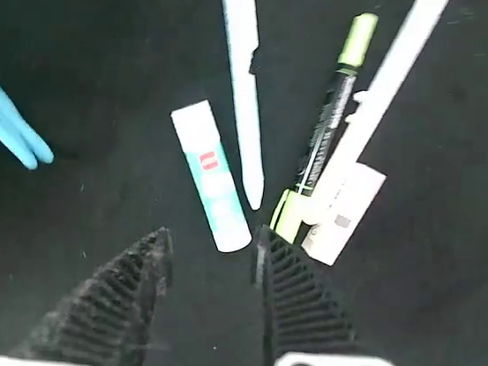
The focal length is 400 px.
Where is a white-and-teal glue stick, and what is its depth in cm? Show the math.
Pixel: (213, 178)
Edges: (188, 106), (236, 249)
Size in pixels = sqrt((236 - 188)**2 + (249 - 106)**2) = 151 px
Real size ~ 8.2 cm
Distance from the camera = focal length * real size / size in pixels = 400 * 8.2 / 151 = 21.7 cm
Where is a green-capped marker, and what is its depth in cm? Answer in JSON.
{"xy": [325, 132], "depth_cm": 23.0}
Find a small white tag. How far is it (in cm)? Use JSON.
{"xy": [346, 216], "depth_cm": 24.4}
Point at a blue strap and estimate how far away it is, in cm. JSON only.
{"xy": [7, 123], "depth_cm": 19.4}
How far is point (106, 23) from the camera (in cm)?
20.4
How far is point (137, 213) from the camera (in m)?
0.23
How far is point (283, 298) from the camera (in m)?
0.10
